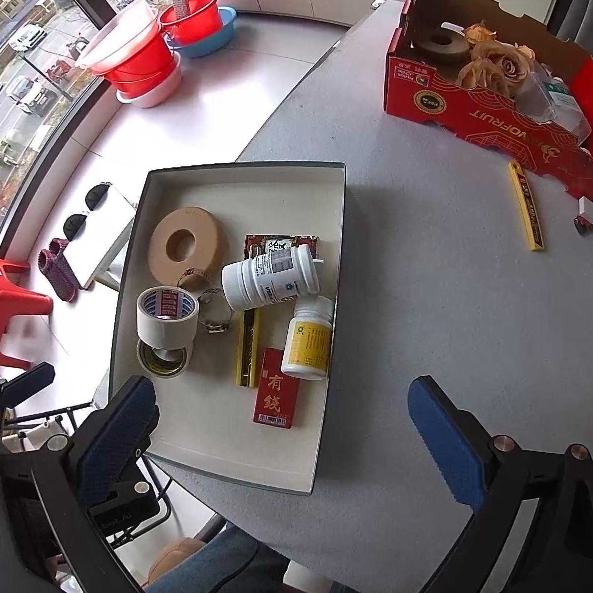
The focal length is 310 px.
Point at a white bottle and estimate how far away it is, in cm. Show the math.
Position in the image: (273, 278)
Edge pixels: (223, 289), (314, 267)
Span in the image = √((314 - 223)² + (289 - 267)²) = 94 px
True span ≈ 7.0 cm
Depth = focal length × true span / span in the image = 310 × 7.0 / 94 = 23.1 cm
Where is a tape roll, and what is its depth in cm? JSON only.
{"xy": [171, 266], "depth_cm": 28.2}
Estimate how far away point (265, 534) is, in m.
0.240
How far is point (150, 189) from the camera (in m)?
0.299
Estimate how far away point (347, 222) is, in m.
0.279
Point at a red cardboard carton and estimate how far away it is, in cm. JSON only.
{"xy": [417, 93], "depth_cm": 23.7}
